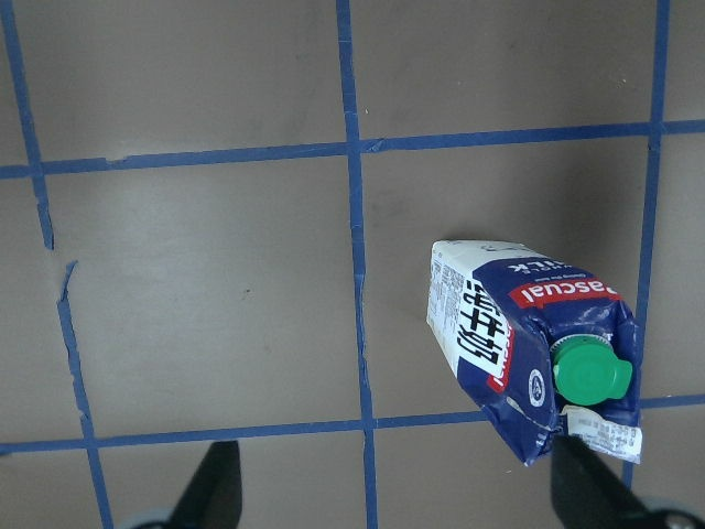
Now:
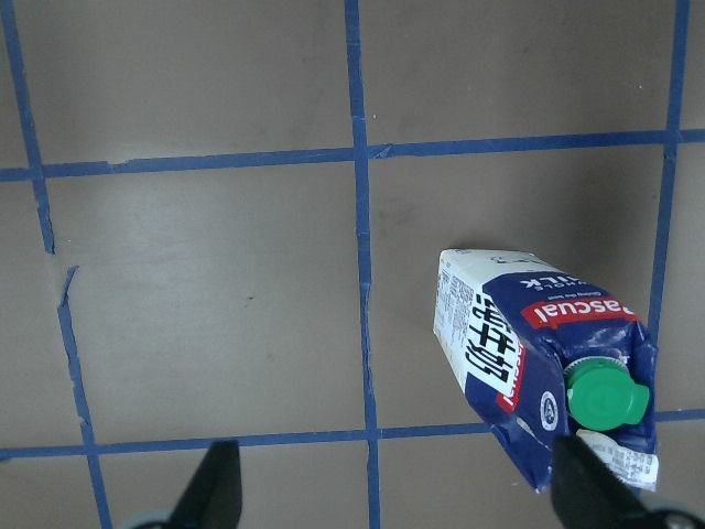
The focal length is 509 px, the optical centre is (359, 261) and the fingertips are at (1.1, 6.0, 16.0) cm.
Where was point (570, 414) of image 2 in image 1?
[557, 390]
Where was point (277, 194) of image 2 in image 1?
[272, 188]
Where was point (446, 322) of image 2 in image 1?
[439, 310]
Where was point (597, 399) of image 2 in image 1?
[582, 375]
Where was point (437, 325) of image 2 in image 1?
[430, 315]
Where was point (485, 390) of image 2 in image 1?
[476, 373]
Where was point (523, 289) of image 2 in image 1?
[511, 273]
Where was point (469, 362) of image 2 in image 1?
[461, 346]
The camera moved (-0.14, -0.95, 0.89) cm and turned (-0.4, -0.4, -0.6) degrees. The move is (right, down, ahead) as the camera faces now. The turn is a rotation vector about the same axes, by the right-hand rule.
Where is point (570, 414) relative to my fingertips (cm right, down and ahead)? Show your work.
Same point in image 1: (557, 390)
Lens distortion: small
With the camera's turn undone = (557, 390) rotated by (0.4, 0.4, 0.6) degrees = (559, 389)
Parallax in y = 389 − 414 = -25 px
Pixels from centre = 389 − 261 = 128 px
Depth = (focal length × move down − pixels from centre × move ahead) ÷ parallax = (509 × (-0.95) − 128 × 0.89) ÷ (-25) = (-483.55 − 113.92) ÷ (-25) = -597.47 ÷ (-25) = 23.9 cm
Right of the camera = (x − centre x) × depth ÷ focal length = (570 − 359) × 23.9 ÷ 509 = 9.9 cm
Down from the camera = (y − centre y) × depth ÷ focal length = (414 − 261) × 23.9 ÷ 509 = 7.2 cm
Offset = (right, down, depth) − fingertips = (9.9, 7.2, 23.9) − (1.1, 6.0, 16.0) = (8.8, 1.2, 7.9) cm
Would the fingertips close on that exact spot? no
